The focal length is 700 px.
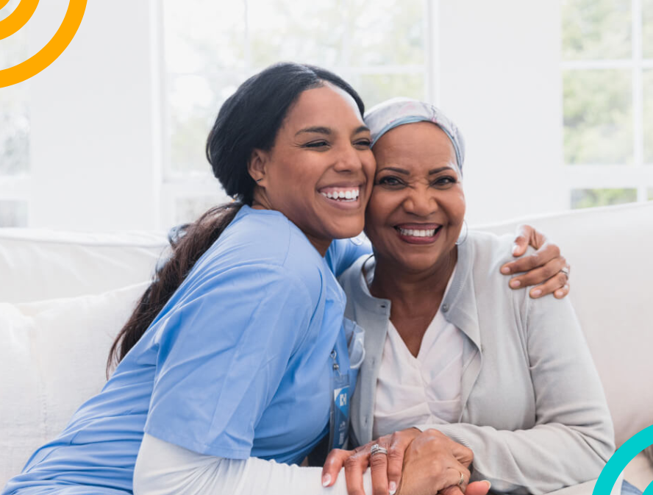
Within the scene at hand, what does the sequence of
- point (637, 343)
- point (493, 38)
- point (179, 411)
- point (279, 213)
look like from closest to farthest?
point (179, 411) → point (279, 213) → point (637, 343) → point (493, 38)

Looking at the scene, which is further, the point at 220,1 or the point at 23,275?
the point at 220,1

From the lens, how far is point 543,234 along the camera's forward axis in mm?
1753

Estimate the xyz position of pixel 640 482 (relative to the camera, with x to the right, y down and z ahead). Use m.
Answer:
(0.74, 0.55, 1.63)

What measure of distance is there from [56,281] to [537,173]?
2.19 m

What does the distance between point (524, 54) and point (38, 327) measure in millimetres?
2439

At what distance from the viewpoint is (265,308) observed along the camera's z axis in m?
1.11

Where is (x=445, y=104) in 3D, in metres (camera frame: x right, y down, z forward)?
(0.55, -0.66, 3.21)

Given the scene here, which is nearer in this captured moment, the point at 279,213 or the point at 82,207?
the point at 279,213

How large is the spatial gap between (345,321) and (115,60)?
223 cm

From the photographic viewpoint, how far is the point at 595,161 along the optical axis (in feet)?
11.3

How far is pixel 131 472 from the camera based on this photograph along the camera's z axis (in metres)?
1.27

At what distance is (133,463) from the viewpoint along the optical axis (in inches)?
50.0

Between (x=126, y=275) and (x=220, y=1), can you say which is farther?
(x=220, y=1)

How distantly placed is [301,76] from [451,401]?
0.77m

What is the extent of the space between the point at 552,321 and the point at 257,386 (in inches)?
28.5

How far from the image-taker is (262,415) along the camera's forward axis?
1.26m

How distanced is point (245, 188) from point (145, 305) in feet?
1.14

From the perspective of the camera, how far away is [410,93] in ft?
11.2

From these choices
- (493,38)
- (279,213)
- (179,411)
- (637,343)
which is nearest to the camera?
(179,411)

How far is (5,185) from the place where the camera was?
11.3 feet

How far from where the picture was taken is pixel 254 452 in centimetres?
129

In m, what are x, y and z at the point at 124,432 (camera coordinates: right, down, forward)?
(-0.37, 0.34, 1.30)
